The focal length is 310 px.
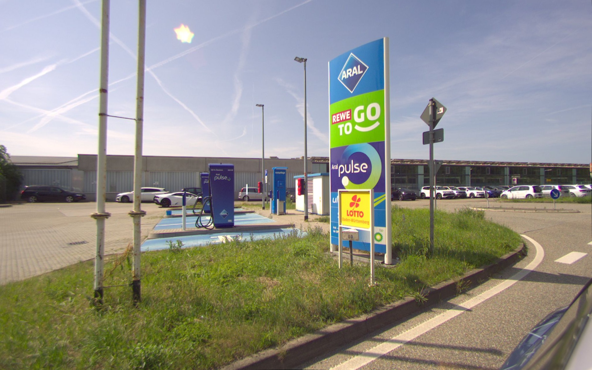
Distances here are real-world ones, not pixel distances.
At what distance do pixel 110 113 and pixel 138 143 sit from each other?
0.40 meters

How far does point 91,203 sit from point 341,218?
29275 millimetres

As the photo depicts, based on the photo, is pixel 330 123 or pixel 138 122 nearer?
pixel 138 122

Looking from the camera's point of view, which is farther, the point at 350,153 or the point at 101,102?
the point at 350,153

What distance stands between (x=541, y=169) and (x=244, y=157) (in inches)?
1877

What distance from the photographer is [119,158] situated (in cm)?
3128

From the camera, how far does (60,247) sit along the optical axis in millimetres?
9033

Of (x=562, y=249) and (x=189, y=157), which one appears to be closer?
(x=562, y=249)

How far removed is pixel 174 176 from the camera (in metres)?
32.9

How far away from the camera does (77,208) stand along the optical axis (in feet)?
73.8

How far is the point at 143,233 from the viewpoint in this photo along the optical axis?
11054 mm

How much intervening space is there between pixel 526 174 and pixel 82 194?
194 ft

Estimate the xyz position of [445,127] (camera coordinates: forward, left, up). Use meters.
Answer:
(5.36, -2.68, 0.91)

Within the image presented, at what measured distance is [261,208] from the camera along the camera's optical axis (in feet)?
63.4

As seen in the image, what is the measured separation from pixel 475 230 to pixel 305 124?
674 centimetres

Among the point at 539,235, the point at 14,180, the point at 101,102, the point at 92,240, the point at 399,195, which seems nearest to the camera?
the point at 101,102

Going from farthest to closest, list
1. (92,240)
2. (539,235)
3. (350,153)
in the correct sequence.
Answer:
(92,240) > (539,235) > (350,153)

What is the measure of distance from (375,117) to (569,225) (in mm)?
10513

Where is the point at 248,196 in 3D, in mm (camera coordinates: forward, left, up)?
(32714, 4675, -1555)

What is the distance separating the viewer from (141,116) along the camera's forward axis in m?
3.49

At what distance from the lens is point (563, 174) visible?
1967 inches

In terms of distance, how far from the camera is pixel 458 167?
4633 centimetres

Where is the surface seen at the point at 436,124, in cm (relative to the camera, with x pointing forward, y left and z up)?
(548, -259, 99)
